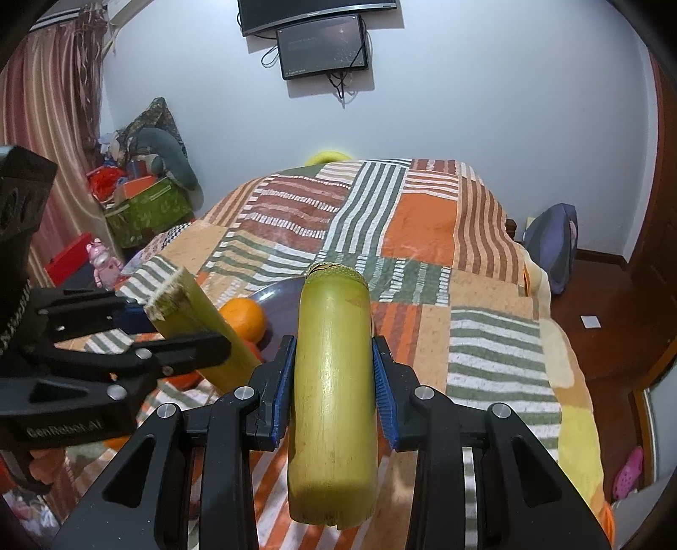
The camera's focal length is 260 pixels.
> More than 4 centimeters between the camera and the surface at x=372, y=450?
Yes.
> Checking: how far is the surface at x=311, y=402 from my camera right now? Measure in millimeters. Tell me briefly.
Relative to the camera, the surface at x=311, y=402 sits at a depth of 83 millimeters.
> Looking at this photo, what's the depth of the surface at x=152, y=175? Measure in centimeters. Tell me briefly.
The depth of the surface at x=152, y=175 is 120.4 centimeters.
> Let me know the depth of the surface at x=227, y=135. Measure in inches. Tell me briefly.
The surface at x=227, y=135 is at a depth of 47.9 inches.
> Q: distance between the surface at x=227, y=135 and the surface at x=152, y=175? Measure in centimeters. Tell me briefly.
Measured point to point, the surface at x=227, y=135 and the surface at x=152, y=175 are 52.1 centimeters apart.
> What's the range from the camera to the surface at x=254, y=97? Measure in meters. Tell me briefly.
The depth of the surface at x=254, y=97 is 1.056 meters.
